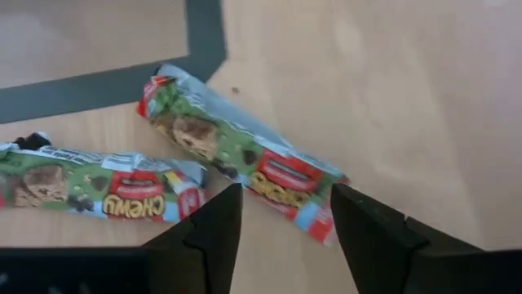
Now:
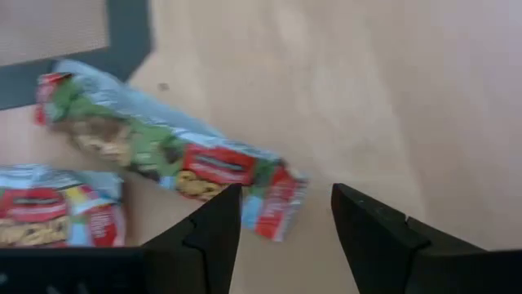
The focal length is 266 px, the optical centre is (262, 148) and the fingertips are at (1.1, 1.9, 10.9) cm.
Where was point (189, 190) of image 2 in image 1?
[259, 189]
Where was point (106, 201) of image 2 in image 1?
[193, 185]
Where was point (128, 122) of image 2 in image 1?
[218, 125]
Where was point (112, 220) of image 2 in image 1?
[197, 200]
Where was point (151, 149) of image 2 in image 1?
[234, 151]
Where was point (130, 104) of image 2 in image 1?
[215, 107]
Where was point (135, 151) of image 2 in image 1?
[220, 150]
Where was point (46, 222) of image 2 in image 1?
[145, 199]
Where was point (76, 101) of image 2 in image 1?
[176, 101]
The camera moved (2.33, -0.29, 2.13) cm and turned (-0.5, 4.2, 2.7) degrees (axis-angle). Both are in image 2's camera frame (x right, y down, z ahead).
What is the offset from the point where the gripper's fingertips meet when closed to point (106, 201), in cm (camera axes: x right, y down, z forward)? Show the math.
In image 1: (193, 185)
Lens distortion: small
Without the rotation = (193, 185) rotated by (0.5, -4.2, -2.7) degrees = (174, 187)
Shift in x = 174 - 106 = 68 px
Pixels from centre = 174 - 262 = -88 px
Depth = (focal length * move right - pixels from centre * move ahead) / shift = (266 * 2.33 - (-88) * 2.13) / 68 = (619.78 - (-187.44)) / 68 = 807.22 / 68 = 11.9 cm
Right of the camera = (x - centre x) * depth / focal length = (106 - 262) * 11.9 / 266 = -7.0 cm
Down from the camera = (y - centre y) * depth / focal length = (201 - 148) * 11.9 / 266 = 2.4 cm
Offset = (right, down, depth) - fingertips = (-7.0, 2.4, 11.9) - (1.1, 1.9, 10.9) = (-8.1, 0.5, 1.0) cm
Between the fingers? no
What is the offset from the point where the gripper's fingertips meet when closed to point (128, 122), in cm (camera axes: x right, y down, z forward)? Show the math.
In image 1: (218, 125)
Lens distortion: small
Without the rotation = (218, 125) rotated by (0.5, -4.2, -2.7) degrees = (197, 125)
Shift in x = 197 - 128 = 69 px
Pixels from centre = 197 - 262 = -65 px
Depth = (focal length * move right - pixels from centre * move ahead) / shift = (266 * 2.33 - (-65) * 2.13) / 69 = (619.78 - (-138.45)) / 69 = 758.23 / 69 = 11.0 cm
Right of the camera = (x - centre x) * depth / focal length = (128 - 262) * 11.0 / 266 = -5.5 cm
Down from the camera = (y - centre y) * depth / focal length = (122 - 148) * 11.0 / 266 = -1.1 cm
Offset = (right, down, depth) - fingertips = (-5.5, -1.1, 11.0) - (1.1, 1.9, 10.9) = (-6.6, -3.0, 0.1) cm
Between the fingers? no
